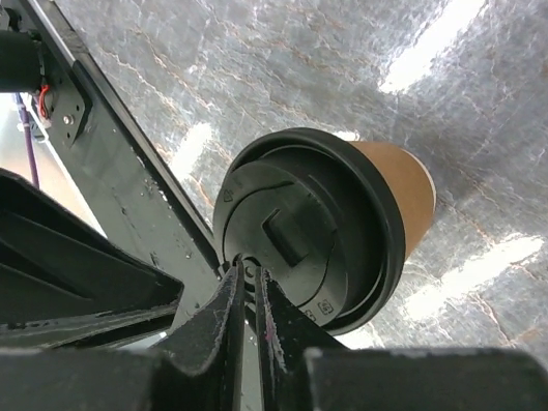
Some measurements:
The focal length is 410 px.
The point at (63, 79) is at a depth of 16 in.
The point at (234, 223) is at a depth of 6 in.
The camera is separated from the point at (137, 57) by 14 in.
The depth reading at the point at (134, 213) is 16 in.
